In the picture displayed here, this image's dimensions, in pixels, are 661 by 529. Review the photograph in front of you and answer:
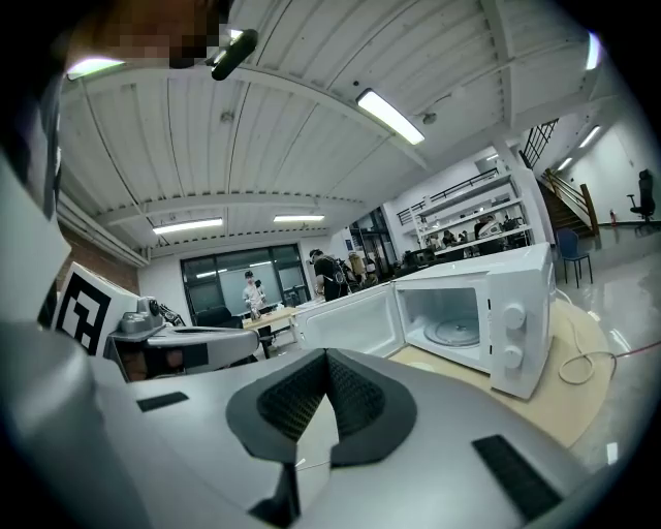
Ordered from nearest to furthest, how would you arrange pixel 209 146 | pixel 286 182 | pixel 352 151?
pixel 209 146, pixel 352 151, pixel 286 182

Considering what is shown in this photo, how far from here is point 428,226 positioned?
8.967ft

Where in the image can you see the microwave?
(475, 311)

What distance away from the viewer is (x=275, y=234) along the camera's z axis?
4538 millimetres

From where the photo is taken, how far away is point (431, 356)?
403 mm

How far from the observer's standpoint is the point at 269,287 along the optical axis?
4.444 meters

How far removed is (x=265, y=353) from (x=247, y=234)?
370.7 centimetres

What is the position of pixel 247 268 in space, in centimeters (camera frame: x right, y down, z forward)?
(-235.5, -10.1, 424.2)

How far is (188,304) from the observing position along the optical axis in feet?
10.549

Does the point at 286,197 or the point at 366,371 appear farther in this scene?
the point at 286,197

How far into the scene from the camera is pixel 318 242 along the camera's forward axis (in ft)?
16.798

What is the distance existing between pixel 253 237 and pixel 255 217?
1016 mm

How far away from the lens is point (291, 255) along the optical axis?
16.156 ft

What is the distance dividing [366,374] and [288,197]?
3.290 metres

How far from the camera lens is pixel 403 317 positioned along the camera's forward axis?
0.520 meters

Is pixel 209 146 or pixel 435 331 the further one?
pixel 209 146

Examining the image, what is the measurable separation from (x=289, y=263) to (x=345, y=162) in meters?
3.350

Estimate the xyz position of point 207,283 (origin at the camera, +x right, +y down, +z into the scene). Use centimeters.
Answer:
(-329.7, 32.5, 361.8)
